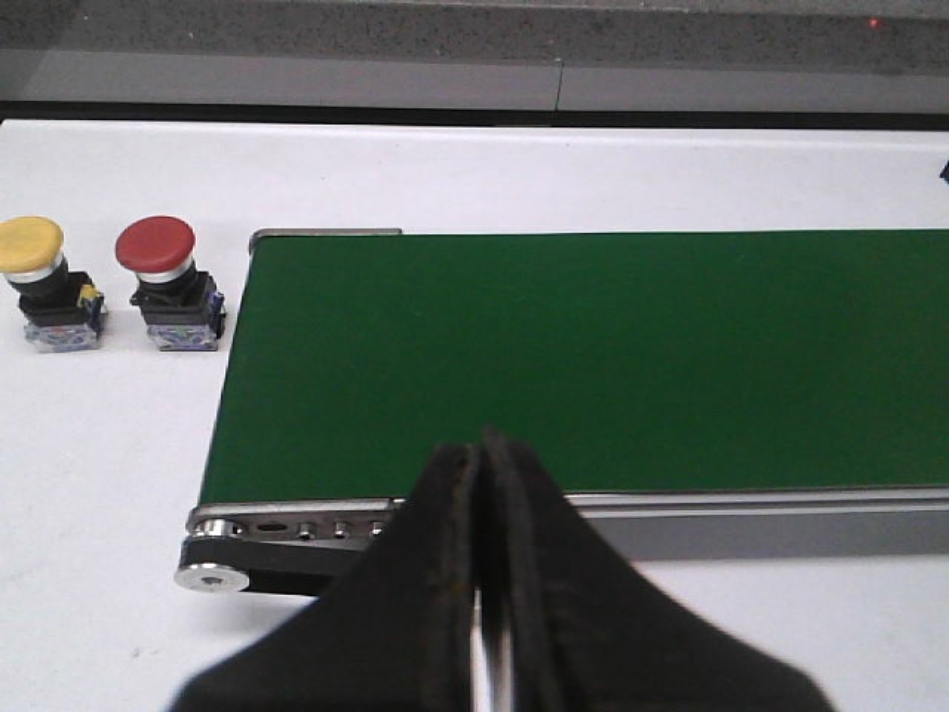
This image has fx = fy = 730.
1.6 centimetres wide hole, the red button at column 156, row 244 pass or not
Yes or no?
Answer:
no
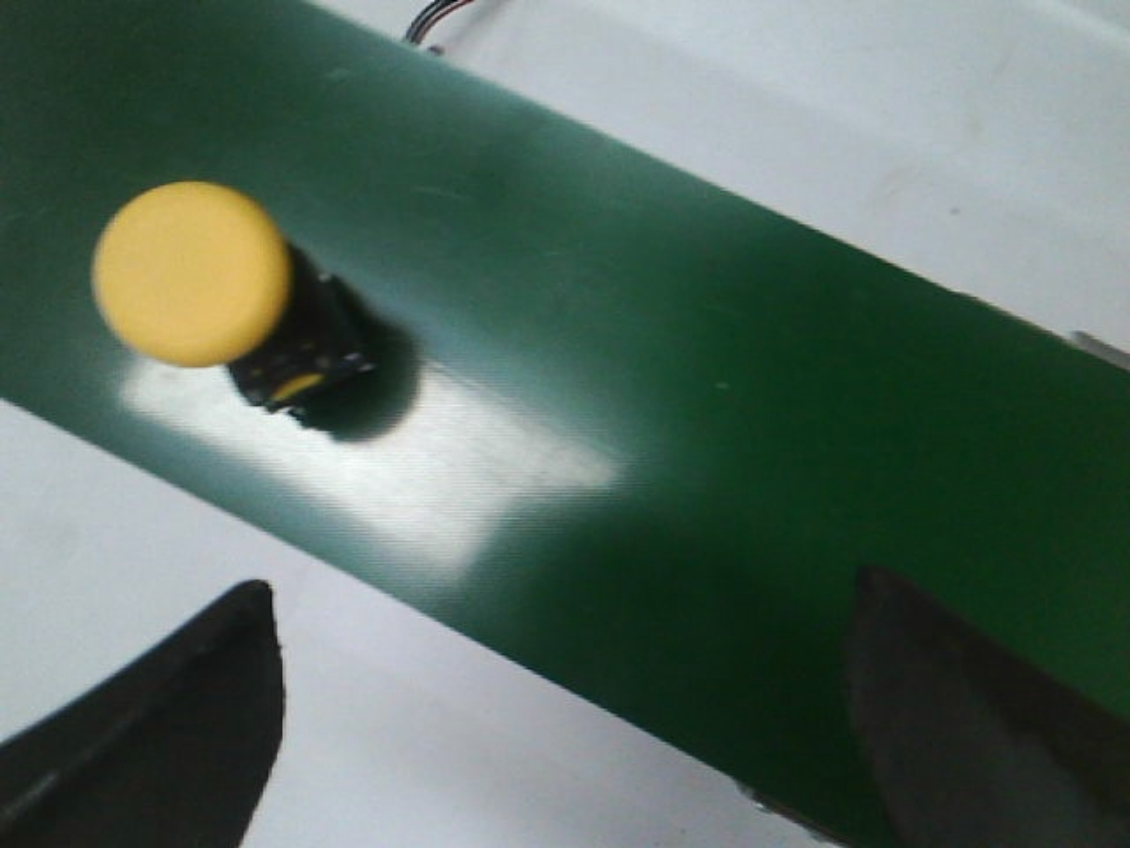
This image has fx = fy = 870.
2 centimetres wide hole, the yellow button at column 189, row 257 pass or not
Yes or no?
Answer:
no
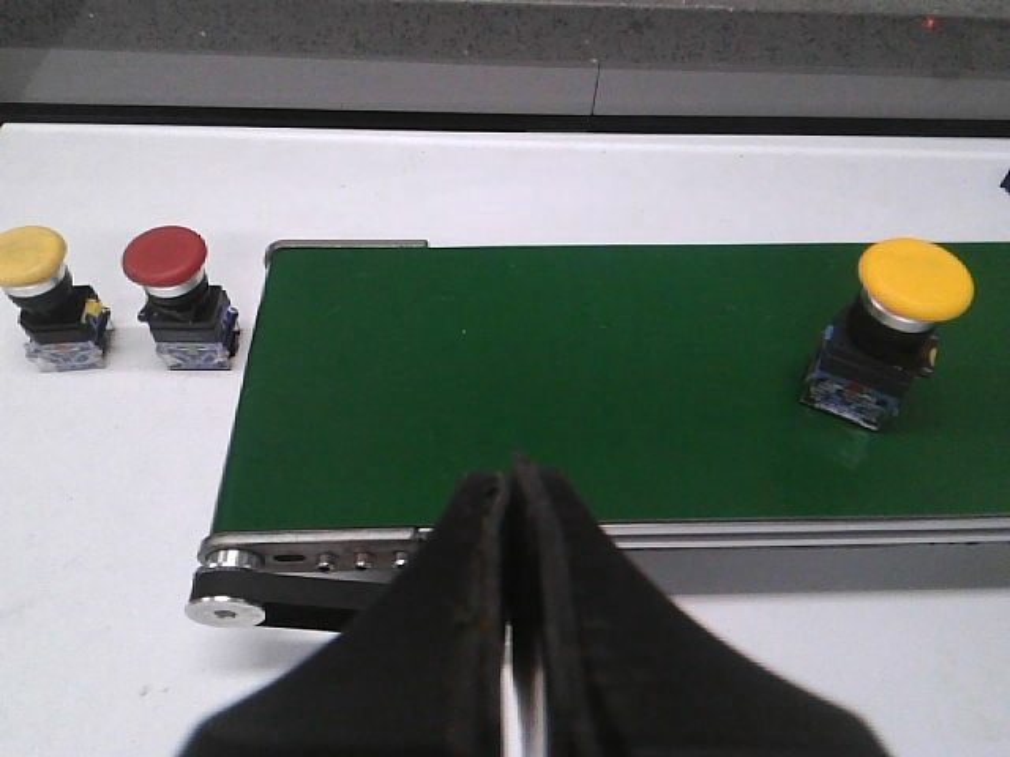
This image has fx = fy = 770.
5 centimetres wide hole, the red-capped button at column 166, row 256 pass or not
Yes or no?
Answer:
yes
